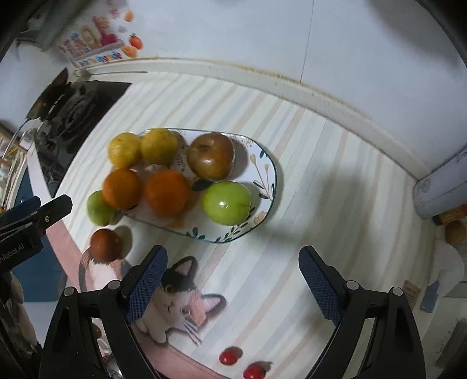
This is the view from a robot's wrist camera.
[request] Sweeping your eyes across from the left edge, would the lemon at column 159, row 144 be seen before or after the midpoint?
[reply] Before
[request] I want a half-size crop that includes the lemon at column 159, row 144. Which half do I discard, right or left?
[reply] Right
